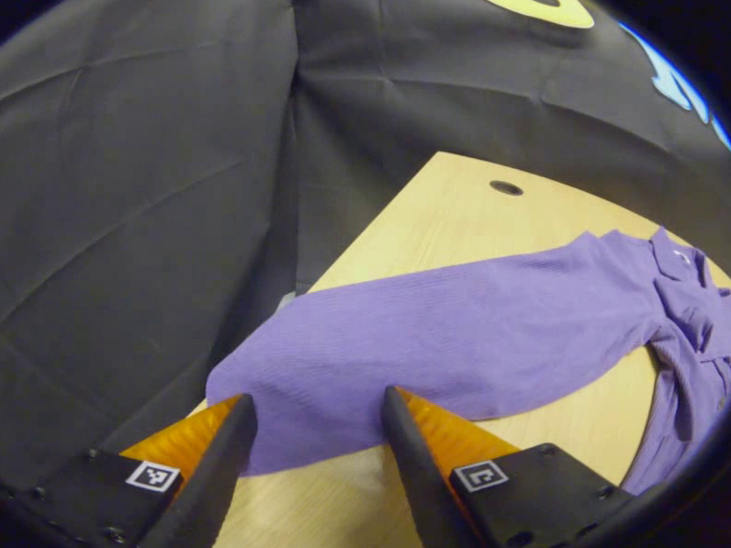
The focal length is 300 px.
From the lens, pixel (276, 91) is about 21.3 inches away.
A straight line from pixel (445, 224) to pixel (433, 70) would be 18.6 inches long.
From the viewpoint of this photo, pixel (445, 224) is 12.0 inches away.
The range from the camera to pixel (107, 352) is 14.0 inches.
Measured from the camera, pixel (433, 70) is 18.7 inches away.
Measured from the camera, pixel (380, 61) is 19.9 inches away.
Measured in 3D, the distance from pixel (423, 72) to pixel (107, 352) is 35.5 inches.
